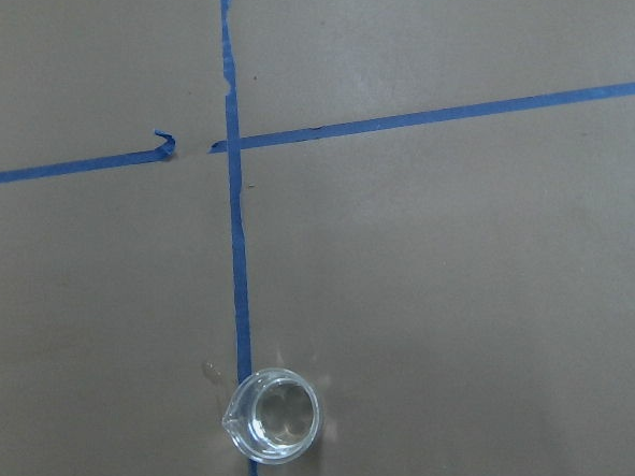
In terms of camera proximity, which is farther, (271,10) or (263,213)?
(271,10)

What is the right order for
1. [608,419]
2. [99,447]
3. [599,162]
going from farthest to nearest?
[599,162] > [99,447] > [608,419]

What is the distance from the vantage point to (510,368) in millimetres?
323

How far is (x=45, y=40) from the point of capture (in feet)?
1.443

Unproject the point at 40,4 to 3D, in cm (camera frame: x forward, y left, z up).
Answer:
(45.2, 25.0, 21.1)

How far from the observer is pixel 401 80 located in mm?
393

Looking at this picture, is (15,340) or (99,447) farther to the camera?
(15,340)

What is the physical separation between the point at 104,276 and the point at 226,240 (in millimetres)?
93

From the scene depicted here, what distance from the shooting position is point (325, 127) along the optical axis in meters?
0.388

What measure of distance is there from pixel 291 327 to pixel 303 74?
0.203m

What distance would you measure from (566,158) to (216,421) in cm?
31.0

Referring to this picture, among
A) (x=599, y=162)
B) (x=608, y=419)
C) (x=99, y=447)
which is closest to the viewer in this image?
(x=608, y=419)

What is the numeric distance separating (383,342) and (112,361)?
189 mm

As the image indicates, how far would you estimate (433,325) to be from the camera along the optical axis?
0.336 meters

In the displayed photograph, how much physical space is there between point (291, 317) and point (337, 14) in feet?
0.839

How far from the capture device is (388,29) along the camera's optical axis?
40.9cm

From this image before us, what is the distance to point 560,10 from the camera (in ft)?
1.306

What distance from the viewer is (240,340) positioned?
0.346 meters

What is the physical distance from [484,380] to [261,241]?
18.0 centimetres

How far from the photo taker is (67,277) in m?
0.372

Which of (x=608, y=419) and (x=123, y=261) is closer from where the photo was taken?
(x=608, y=419)

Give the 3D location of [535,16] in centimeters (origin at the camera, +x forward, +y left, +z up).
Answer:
(39.9, -17.7, 17.9)

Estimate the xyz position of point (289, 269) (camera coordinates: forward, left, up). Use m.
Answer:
(0.357, 0.020, -0.022)
